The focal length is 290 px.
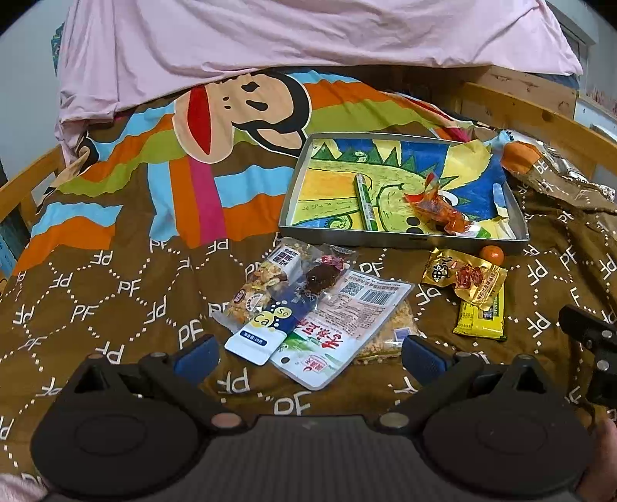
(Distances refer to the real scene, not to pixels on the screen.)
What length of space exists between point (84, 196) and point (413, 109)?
73.2cm

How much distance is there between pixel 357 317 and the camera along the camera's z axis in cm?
27.1

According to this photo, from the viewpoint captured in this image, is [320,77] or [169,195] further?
[320,77]

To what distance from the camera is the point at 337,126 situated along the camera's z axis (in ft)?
1.718

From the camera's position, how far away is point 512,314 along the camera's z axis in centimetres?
25.1

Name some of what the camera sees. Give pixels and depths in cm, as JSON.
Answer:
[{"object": "shallow metal tray", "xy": [400, 240], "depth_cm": 35.2}, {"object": "blue-and-white sachet", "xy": [269, 328], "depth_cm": 25.3}, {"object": "grain bar", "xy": [397, 328], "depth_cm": 25.5}, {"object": "brown patterned blanket", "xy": [116, 294], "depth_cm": 28.7}]

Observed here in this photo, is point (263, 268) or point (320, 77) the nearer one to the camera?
point (263, 268)

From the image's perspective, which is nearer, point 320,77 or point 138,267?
point 138,267

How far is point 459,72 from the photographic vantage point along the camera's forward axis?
1.891 feet

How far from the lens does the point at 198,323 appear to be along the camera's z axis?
0.799ft

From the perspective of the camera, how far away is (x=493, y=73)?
0.491 m

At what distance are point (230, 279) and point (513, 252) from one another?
1.231 ft

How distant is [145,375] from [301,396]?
0.486 ft

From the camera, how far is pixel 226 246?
1.221 feet

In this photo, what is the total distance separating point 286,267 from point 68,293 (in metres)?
0.275

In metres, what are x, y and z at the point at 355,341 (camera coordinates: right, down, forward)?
(0.039, 0.064, 0.242)

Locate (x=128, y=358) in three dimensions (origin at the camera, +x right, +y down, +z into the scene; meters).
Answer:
(-0.181, 0.089, 0.232)

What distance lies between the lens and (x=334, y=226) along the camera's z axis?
0.407m
